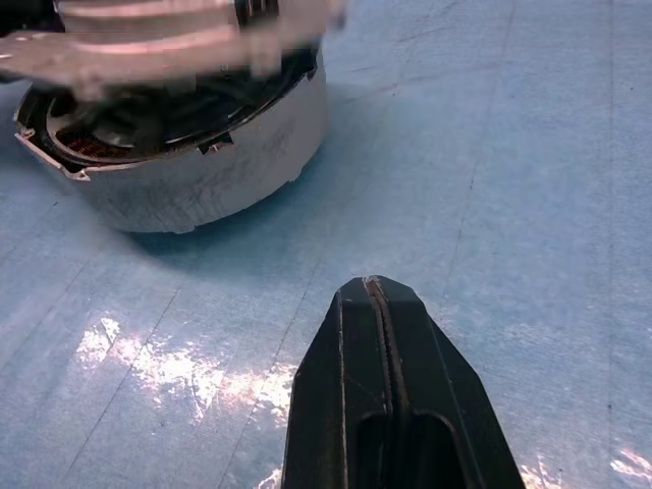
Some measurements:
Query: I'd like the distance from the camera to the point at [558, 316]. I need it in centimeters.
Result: Around 9.8 centimeters
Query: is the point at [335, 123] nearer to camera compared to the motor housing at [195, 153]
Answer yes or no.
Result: No
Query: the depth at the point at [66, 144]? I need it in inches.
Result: Around 4.7 inches
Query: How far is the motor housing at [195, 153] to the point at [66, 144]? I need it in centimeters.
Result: Around 5.0 centimeters
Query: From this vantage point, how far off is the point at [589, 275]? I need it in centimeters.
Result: Around 10.3 centimeters
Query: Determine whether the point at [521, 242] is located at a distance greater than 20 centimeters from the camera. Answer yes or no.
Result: No
